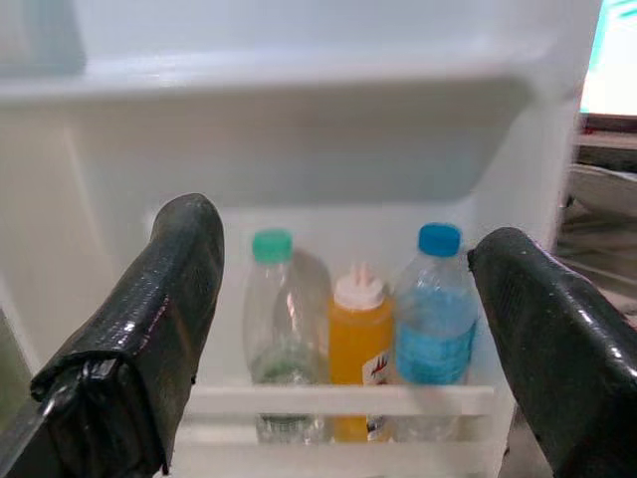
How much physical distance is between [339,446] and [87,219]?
252 millimetres

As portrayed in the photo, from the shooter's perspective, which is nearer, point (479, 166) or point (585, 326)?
point (585, 326)

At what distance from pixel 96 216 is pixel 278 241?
0.139 m

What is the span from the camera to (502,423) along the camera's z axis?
0.261 meters

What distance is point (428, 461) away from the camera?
0.291m

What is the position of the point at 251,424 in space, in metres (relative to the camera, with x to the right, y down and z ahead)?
(-0.052, 0.148, 0.314)

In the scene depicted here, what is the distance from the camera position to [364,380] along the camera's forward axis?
0.288 m

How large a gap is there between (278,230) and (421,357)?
13.4cm

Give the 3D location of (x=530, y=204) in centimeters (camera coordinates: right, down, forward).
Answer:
(11.6, -1.7, 21.9)

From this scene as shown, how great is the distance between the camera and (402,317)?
28.0cm

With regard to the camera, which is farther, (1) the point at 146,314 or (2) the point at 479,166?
(2) the point at 479,166

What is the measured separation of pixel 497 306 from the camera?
0.091 metres

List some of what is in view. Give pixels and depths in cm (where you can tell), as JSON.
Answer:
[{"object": "blue-capped water bottle", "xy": [436, 318]}, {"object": "green-capped clear bottle", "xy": [279, 339]}, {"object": "yellow squeeze bottle", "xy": [361, 349], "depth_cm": 28.2}]

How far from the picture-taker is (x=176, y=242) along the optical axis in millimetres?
76

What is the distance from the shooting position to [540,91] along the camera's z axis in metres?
0.188

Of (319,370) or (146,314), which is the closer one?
(146,314)

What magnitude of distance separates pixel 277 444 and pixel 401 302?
14.5 centimetres

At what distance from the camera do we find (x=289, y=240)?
0.289m
